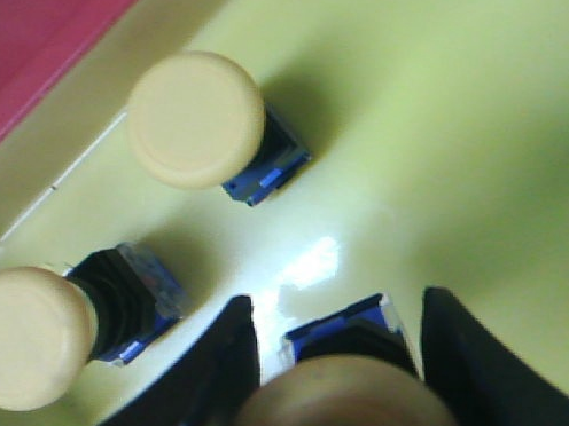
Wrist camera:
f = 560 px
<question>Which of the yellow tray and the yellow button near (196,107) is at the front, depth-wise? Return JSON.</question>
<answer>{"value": "yellow button"}</answer>
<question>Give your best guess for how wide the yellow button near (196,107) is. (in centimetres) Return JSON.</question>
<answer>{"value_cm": 3.8}</answer>
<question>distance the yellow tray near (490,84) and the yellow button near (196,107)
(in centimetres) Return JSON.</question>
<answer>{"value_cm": 12.2}</answer>
